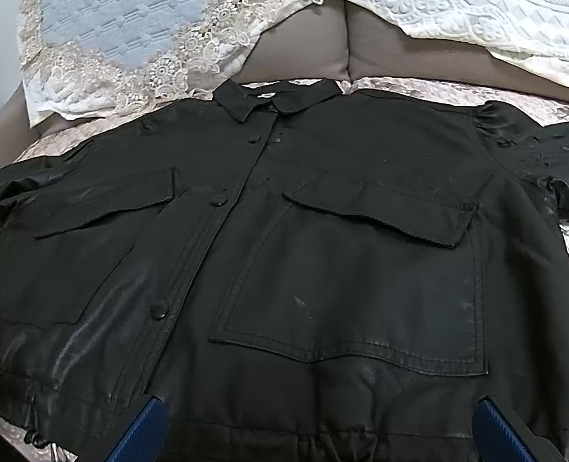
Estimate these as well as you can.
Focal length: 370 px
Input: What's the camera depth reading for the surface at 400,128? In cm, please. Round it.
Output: approx. 40 centimeters
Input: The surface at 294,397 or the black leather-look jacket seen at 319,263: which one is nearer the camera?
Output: the surface at 294,397
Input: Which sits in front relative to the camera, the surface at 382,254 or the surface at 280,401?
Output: the surface at 280,401
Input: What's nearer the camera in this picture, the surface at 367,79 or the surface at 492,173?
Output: the surface at 492,173
